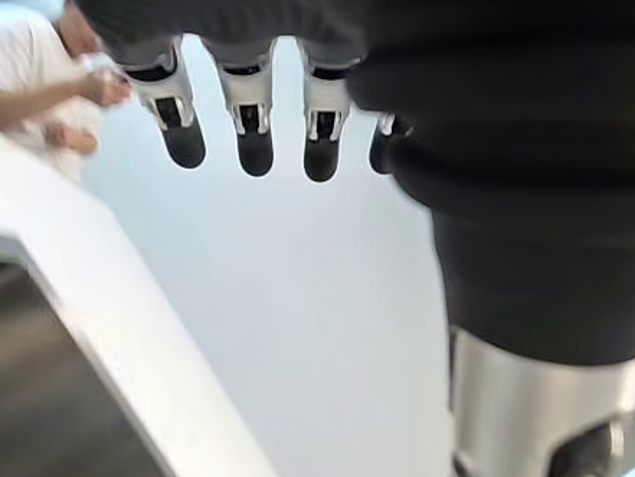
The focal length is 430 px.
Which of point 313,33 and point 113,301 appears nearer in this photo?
point 313,33

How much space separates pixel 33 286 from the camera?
335mm

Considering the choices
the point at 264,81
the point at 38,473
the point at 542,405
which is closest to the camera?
the point at 542,405

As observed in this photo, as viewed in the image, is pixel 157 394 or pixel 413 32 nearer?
pixel 413 32

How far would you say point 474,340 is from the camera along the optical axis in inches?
2.67

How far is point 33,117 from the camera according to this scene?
1210mm

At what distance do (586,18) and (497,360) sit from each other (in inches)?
1.83

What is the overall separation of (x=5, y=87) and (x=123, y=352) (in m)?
1.087

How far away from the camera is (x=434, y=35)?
0.176 ft

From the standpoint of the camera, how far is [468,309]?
2.59 inches

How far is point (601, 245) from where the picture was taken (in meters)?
0.052

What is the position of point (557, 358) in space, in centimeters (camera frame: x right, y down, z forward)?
(3.4, 1.7, 6.2)

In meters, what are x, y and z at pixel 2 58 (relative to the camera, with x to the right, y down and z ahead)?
(-0.850, -0.486, 1.156)

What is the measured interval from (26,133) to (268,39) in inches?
57.69

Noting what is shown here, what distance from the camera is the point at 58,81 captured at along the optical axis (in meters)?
1.181

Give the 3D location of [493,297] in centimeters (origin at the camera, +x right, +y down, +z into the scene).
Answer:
(2.5, 0.8, 6.2)

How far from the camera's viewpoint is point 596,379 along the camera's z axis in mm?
61

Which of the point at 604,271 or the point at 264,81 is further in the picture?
the point at 264,81

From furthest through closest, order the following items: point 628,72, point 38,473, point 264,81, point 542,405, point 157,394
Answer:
point 157,394
point 38,473
point 264,81
point 542,405
point 628,72

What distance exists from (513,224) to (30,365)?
0.306 meters

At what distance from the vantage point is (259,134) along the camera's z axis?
0.605ft

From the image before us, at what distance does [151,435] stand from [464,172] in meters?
0.423
